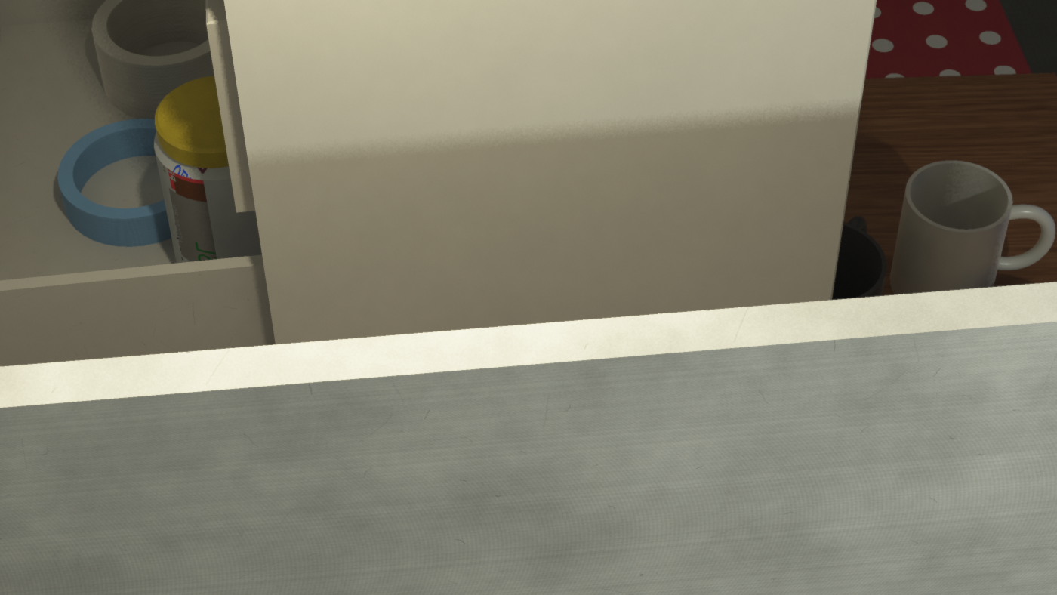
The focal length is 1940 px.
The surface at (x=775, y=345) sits 2.3 feet from the camera.
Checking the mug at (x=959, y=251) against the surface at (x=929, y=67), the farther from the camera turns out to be the surface at (x=929, y=67).
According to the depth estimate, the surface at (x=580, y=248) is 3.4 feet from the camera.
